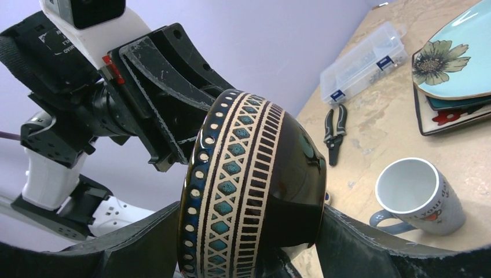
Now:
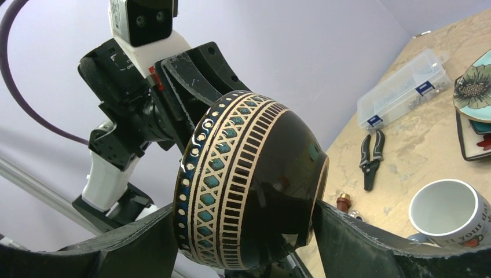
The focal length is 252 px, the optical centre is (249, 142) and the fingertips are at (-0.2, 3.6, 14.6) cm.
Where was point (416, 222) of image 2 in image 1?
[382, 199]
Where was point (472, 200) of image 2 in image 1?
[433, 178]
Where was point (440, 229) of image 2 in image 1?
[404, 206]
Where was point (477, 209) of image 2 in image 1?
[438, 187]
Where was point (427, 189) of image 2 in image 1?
[391, 167]
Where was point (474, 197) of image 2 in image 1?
[435, 176]
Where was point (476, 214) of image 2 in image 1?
[437, 191]
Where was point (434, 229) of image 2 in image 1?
[398, 206]
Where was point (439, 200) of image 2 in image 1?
[402, 178]
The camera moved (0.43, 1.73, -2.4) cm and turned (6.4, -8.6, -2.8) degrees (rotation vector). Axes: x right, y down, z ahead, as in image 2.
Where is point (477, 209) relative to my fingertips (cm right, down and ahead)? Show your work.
Same point in image 1: (438, 187)
Lens distortion: small
Without the rotation = (438, 187) rotated by (-6.4, 8.6, 2.8) degrees = (509, 238)
Disparity in x = 509 - 477 = 32 px
Pixels from centre = 509 - 249 = 260 px
Depth = (focal length * move right - pixels from centre * move ahead) / disparity = (252 * 0.43 - 260 * (-2.4)) / 32 = (108.36 - (-624)) / 32 = 732.36 / 32 = 22.9 cm
Right of the camera ≈ 21.0 cm
Down from the camera ≈ 6.2 cm
Offset = (right, down, depth) - fingertips = (21.0, 6.2, 22.9) - (-0.2, 3.6, 14.6) = (21.2, 2.6, 8.3) cm
Would the fingertips close on that exact spot? no
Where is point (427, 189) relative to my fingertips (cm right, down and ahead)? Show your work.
Same point in image 1: (391, 167)
Lens distortion: small
Without the rotation = (391, 167) rotated by (-6.4, 8.6, 2.8) degrees = (447, 209)
Disparity in x = 447 - 427 = 20 px
Pixels from centre = 447 - 249 = 198 px
Depth = (focal length * move right - pixels from centre * move ahead) / disparity = (252 * 0.43 - 198 * (-2.4)) / 20 = (108.36 - (-475.2)) / 20 = 583.56 / 20 = 29.2 cm
Right of the camera ≈ 20.8 cm
Down from the camera ≈ 5.5 cm
Offset = (right, down, depth) - fingertips = (20.8, 5.5, 29.2) - (-0.2, 3.6, 14.6) = (21.0, 1.9, 14.6) cm
Would the fingertips close on that exact spot? no
